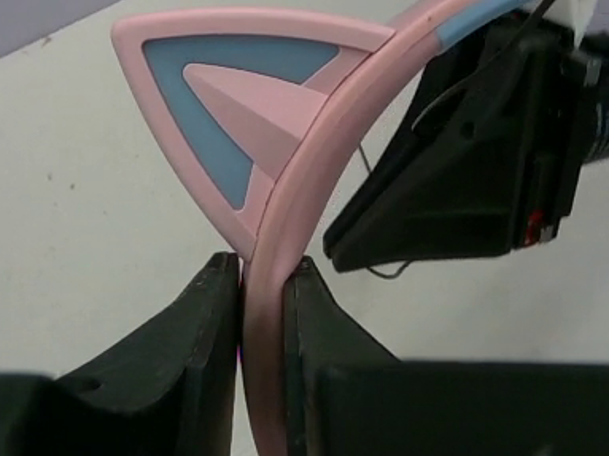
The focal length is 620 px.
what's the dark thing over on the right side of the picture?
it looks like another black robot gripper, a bit blurry.
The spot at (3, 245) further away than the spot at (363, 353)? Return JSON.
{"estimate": true}
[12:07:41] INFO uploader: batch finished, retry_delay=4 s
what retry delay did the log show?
the log showed a retry delay of 4 s.
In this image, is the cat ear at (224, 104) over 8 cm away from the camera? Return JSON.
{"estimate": true}
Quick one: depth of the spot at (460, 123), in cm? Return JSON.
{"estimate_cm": 25.2}
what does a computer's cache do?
it keeps recently or often used data close at hand so it can be fetched faster.
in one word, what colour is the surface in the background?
white
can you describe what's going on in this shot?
a curved pink band with a pointed, cat-ear-like shape on it is sitting between dark gripper fingers at the bottom. another black mechanical piece reaches in from the right, and behind it all is a plain pale surface.
